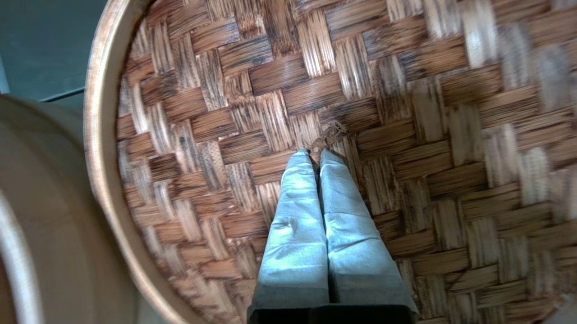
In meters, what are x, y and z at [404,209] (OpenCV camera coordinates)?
(0.058, 0.023, 0.149)

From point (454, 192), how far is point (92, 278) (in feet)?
0.64

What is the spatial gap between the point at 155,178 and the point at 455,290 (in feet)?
0.57

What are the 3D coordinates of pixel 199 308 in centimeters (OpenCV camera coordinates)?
(-5.4, 8.7, 17.4)

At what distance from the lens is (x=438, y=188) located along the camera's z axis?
0.14m

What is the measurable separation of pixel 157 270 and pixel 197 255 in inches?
1.04

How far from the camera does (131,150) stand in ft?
0.55

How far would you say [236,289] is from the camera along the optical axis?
16.9cm

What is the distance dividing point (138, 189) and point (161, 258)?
0.04 m

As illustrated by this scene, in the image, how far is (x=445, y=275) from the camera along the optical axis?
150mm

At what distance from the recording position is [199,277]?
0.564 feet

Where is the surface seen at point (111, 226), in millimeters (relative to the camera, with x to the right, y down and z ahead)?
(-103, 37, 167)

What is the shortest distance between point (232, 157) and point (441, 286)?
5.10 inches

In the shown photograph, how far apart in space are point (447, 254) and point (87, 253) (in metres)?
0.19

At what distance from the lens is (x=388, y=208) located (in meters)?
0.15

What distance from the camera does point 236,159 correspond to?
0.525 feet

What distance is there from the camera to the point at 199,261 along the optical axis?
17.1 centimetres

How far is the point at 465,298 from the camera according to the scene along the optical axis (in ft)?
0.49
